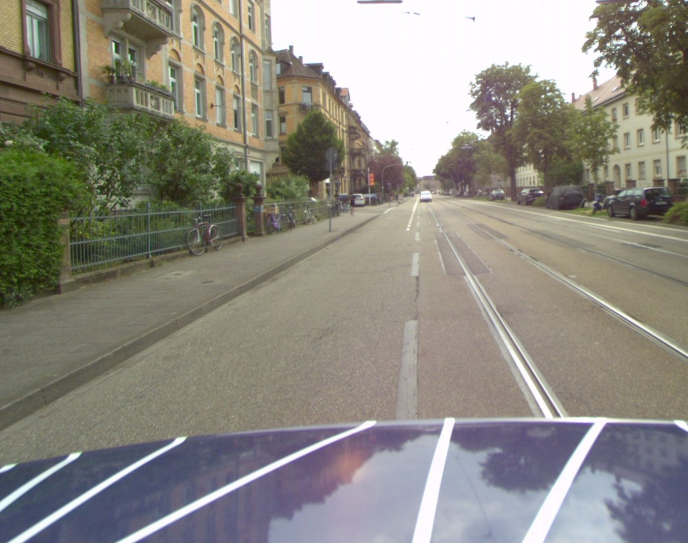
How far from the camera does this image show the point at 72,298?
8.74 meters

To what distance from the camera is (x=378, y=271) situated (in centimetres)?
981

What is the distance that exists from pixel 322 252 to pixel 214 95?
1717 centimetres

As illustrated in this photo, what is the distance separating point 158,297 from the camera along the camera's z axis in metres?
8.61

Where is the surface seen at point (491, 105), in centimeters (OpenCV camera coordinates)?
(1451, -1612, 4042)

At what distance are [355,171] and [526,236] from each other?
214 feet

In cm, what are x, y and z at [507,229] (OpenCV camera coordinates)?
(609, -144, 1577)

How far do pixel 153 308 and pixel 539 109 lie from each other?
111ft

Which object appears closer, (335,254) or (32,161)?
(32,161)

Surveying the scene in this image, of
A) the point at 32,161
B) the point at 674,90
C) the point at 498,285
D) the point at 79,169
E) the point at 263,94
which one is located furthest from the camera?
the point at 263,94

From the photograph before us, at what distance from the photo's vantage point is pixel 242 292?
872 cm

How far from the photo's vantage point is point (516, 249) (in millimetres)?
10989

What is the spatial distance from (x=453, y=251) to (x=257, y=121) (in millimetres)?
25764

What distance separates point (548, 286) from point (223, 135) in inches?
999

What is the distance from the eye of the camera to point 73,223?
904 centimetres

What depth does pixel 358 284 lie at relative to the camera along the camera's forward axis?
28.8 ft

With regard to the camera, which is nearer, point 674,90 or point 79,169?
point 79,169

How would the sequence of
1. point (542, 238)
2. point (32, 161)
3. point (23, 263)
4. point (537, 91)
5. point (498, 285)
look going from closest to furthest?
point (498, 285) < point (23, 263) < point (32, 161) < point (542, 238) < point (537, 91)

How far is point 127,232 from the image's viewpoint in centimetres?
1283

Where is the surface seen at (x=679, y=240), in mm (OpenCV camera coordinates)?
(9004, -669, 10397)

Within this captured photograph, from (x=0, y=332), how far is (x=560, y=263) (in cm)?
864

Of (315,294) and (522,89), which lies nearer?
(315,294)

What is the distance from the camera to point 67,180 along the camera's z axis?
329 inches
